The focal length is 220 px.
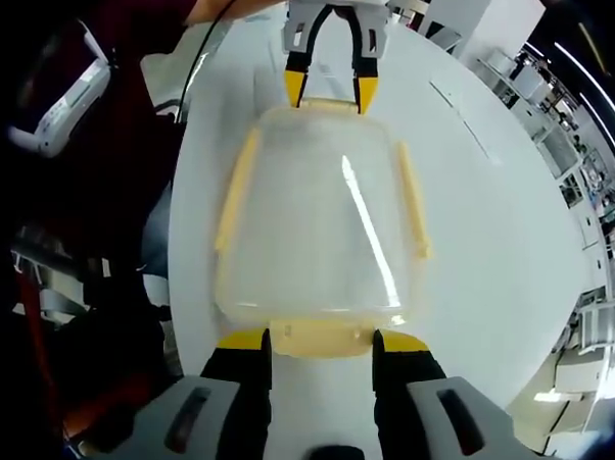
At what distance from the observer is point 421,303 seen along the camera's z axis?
20.3 centimetres

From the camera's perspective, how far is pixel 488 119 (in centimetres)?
41.7

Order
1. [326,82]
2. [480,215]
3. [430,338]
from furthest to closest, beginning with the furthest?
[326,82] → [480,215] → [430,338]

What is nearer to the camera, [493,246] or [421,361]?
[421,361]

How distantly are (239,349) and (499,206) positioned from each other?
0.434 metres

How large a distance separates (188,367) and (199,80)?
20.06 inches

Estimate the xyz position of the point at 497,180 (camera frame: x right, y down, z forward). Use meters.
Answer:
(0.380, -0.108, 0.303)

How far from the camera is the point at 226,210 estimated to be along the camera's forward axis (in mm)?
222

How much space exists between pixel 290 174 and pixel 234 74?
314mm

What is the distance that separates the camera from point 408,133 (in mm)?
308

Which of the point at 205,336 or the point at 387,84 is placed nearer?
the point at 205,336

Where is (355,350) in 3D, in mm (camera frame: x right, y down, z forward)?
(29, 75, 117)

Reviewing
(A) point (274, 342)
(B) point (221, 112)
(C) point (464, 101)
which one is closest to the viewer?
(A) point (274, 342)

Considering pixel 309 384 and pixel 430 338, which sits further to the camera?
pixel 430 338

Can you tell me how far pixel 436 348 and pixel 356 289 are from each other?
12.4 cm

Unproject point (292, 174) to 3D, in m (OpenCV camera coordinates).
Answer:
(-0.018, -0.064, 0.244)

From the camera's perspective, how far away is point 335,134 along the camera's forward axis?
0.889 feet

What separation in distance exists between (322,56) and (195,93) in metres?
0.314

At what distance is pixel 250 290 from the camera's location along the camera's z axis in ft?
0.624

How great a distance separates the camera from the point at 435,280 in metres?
0.214

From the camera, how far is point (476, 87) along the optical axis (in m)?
0.546

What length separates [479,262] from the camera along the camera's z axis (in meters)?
0.228

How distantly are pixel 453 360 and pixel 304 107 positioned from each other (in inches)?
13.27
